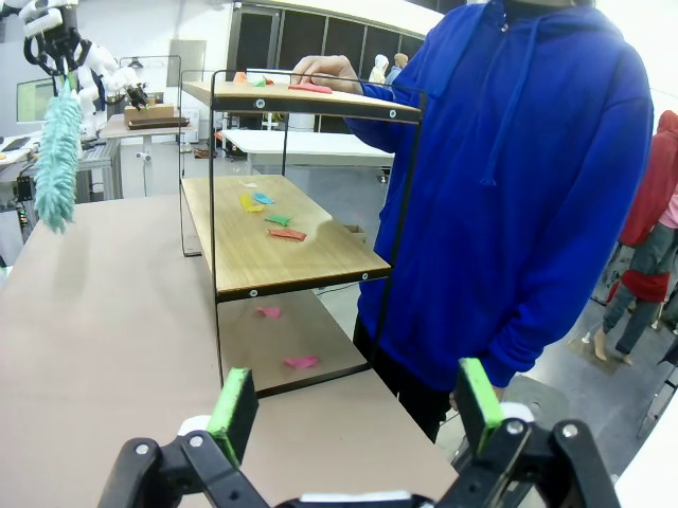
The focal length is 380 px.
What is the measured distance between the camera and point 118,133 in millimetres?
1836

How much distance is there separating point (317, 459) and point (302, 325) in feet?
0.803

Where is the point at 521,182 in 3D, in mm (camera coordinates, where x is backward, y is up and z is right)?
(-413, 98, 217)

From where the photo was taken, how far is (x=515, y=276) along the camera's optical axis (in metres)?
0.460

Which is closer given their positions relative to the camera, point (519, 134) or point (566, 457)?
point (566, 457)

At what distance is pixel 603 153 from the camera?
336 mm

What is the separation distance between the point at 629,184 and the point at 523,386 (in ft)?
3.209

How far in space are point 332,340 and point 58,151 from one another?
21.50 inches

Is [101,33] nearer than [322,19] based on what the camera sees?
Yes

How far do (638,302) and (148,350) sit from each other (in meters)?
2.344

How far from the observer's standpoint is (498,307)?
19.05 inches

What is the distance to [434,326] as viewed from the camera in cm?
55.1

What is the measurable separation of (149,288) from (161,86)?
595.1 centimetres

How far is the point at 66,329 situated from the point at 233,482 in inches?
22.19

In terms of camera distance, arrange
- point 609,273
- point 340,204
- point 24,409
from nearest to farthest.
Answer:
point 24,409 → point 609,273 → point 340,204

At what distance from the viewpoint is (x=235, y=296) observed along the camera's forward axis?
0.362 meters

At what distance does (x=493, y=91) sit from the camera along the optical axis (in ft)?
1.355

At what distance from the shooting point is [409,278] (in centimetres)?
57.4

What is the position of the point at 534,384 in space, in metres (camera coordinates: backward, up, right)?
(-1.137, -0.411, 0.663)

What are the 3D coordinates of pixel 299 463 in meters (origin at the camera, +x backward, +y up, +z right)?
(-0.370, -0.214, -0.044)

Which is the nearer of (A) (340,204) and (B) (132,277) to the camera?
(B) (132,277)

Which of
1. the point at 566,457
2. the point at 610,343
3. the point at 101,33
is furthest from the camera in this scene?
the point at 101,33

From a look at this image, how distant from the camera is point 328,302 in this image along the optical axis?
7.507ft
